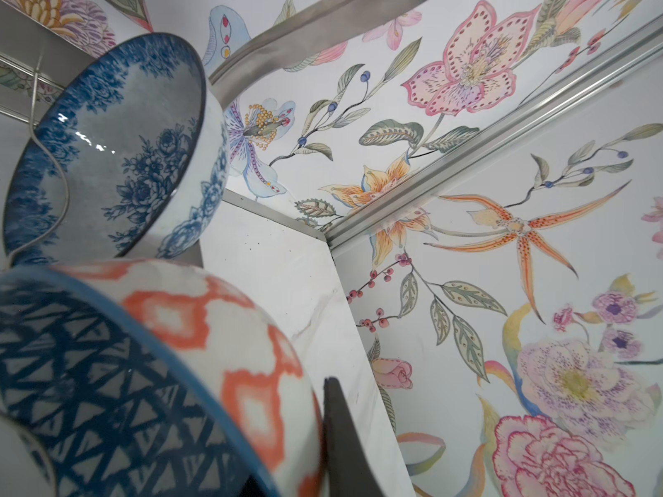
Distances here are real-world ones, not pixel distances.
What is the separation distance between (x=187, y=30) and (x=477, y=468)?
597mm

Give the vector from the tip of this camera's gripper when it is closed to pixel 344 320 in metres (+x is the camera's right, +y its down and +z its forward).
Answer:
(0.026, 0.055, 0.333)

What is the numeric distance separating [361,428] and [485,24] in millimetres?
451

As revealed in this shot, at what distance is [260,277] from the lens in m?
0.305

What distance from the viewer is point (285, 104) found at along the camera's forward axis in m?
0.309

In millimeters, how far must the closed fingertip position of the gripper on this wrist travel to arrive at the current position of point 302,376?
26

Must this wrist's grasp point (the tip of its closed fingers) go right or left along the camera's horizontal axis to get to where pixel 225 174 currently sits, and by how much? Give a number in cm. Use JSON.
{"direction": "left", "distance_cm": 3.8}

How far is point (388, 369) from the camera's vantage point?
0.502 metres

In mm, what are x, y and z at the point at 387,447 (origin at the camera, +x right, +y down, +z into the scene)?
(68, 237, 373)

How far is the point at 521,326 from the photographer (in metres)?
0.424

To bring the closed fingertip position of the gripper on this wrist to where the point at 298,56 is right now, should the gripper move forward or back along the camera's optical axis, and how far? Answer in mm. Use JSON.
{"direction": "forward", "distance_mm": 62}

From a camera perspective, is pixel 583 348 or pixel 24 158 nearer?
pixel 24 158

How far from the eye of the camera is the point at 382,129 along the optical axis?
1.284ft

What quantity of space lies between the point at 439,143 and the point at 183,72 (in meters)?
0.420

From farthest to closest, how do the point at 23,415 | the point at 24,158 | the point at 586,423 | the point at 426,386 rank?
the point at 426,386 → the point at 586,423 → the point at 24,158 → the point at 23,415

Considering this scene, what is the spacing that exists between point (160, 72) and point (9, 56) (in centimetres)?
9.1

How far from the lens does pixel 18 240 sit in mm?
114

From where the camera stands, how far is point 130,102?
14.6 centimetres

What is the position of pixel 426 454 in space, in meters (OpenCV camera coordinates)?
(0.143, 0.296, 0.455)

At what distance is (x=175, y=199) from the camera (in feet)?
0.302

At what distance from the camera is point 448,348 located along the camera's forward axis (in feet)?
1.520

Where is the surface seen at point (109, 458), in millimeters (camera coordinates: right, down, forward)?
(-88, 77, 105)

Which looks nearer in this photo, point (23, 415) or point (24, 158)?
point (23, 415)

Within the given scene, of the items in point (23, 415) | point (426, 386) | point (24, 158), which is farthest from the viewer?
point (426, 386)

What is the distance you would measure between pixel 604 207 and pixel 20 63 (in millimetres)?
605

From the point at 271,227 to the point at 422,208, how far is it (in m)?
0.290

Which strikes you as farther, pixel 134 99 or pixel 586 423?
pixel 586 423
